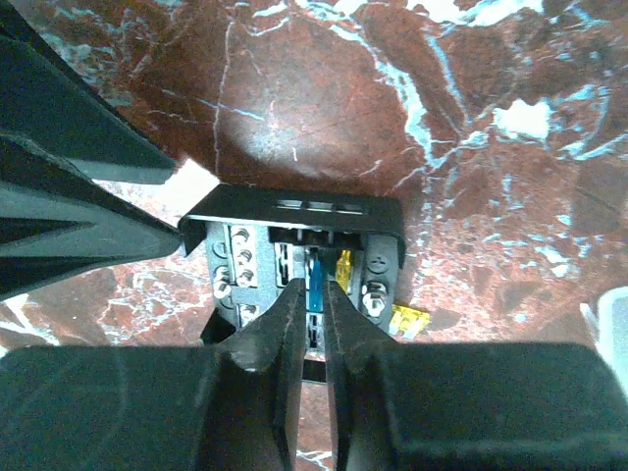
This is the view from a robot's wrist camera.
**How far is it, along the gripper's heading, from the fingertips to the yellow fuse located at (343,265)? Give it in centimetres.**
0.9 centimetres

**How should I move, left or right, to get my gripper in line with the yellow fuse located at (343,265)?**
right

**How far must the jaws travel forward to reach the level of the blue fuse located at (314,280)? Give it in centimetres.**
0.6 centimetres

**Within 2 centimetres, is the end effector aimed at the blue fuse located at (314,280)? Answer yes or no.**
yes

